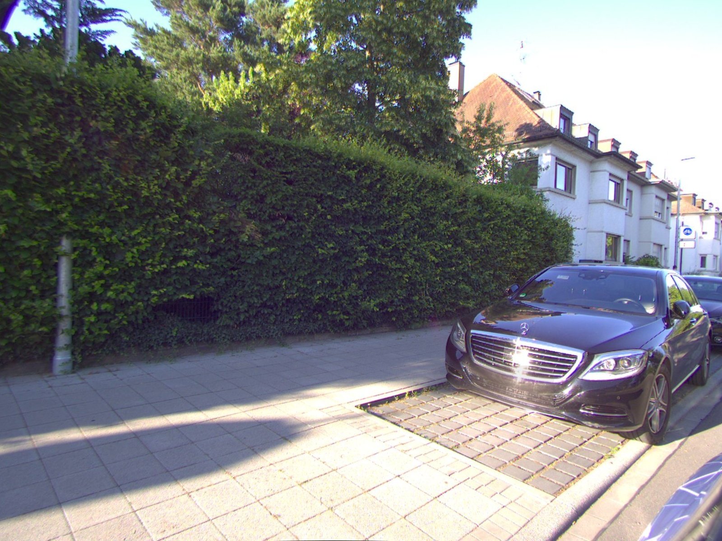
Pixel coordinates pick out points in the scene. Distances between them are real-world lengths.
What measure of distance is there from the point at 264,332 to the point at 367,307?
1.95 m

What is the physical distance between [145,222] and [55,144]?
1.15m

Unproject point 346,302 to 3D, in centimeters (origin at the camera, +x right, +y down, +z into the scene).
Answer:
(-24, 50, 725)

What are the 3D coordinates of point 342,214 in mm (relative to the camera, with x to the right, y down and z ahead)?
(-302, -831, 6947)

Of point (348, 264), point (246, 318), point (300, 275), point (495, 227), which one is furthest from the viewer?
point (495, 227)

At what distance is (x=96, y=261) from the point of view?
4640 mm

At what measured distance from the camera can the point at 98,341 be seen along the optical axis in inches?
187

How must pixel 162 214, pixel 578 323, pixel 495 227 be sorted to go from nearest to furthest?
pixel 578 323 < pixel 162 214 < pixel 495 227

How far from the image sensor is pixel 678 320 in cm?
466

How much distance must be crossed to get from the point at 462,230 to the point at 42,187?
7.21 meters

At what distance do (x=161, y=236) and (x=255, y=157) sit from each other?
169cm

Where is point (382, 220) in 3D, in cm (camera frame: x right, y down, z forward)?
(35, -80, 747)

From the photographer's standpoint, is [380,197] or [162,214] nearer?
[162,214]

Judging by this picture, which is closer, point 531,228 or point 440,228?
point 440,228

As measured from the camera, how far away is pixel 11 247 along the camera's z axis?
13.6 ft

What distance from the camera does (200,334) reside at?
18.8 ft

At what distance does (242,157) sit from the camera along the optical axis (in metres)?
5.88

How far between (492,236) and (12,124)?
29.1 feet

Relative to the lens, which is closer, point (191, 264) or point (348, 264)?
point (191, 264)

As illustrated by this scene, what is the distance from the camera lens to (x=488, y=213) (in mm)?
10079

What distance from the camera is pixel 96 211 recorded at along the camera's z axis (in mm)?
4660

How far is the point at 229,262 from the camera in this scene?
5861 mm

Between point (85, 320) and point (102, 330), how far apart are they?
0.67 ft
